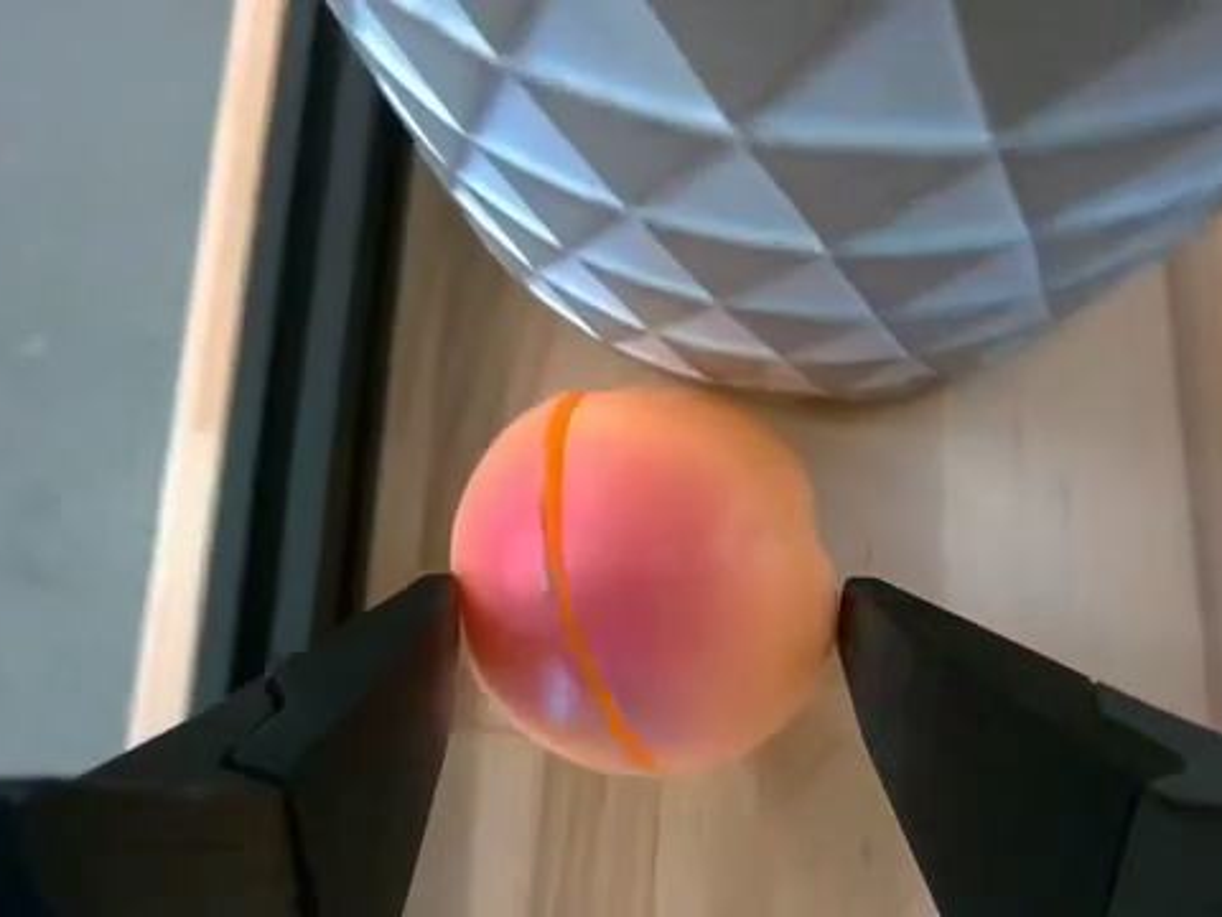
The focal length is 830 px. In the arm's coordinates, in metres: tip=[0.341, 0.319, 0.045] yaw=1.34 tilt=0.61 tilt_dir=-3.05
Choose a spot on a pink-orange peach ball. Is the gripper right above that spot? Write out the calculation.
Pink-orange peach ball: pixel (640, 607)
Spot straight below the gripper: (653, 609)
Error right in the image ≈ 0.000 m
Error up in the image ≈ 0.000 m
Image right, in the arm's axes = (cos(yaw), sin(yaw)) = (cos(1.34), sin(1.34)) = (0.229, 0.973)
Image up, in the arm's axes = (-sin(yaw), cos(yaw)) = (-0.973, 0.229)
Move = error right × image right + error up × image up = 0.000 × (0.229, 0.973) + 0.000 × (-0.973, 0.229) = (0.000, 0.000) m
Goal = tip + move = (0.341, 0.319) + (0.000, 0.000) = (0.341, 0.319) m
Length of the move = √(0.000² + 0.000²) = 0.000 m
Lined up (within 0.02 m)? 0.000 < 0.02, so yes
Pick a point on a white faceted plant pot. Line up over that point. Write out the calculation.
White faceted plant pot: pixel (877, 179)
Spot straight below the gripper: (653, 609)
Error right in the image ≈ 0.024 m
Error up in the image ≈ 0.028 m
Image right, in the arm's axes = (cos(yaw), sin(yaw)) = (cos(1.34), sin(1.34)) = (0.229, 0.973)
Image up, in the arm's axes = (-sin(yaw), cos(yaw)) = (-0.973, 0.229)
Move = error right × image right + error up × image up = 0.024 × (0.229, 0.973) + 0.028 × (-0.973, 0.229) = (-0.022, 0.030) m
Goal = tip + move = (0.341, 0.319) + (-0.022, 0.030) = (0.319, 0.349) m
Length of the move = √((-0.022)² + 0.030²) = 0.037 m
Lined up to begin with (within 0.02 m)? 0.037 ≥ 0.02, so no
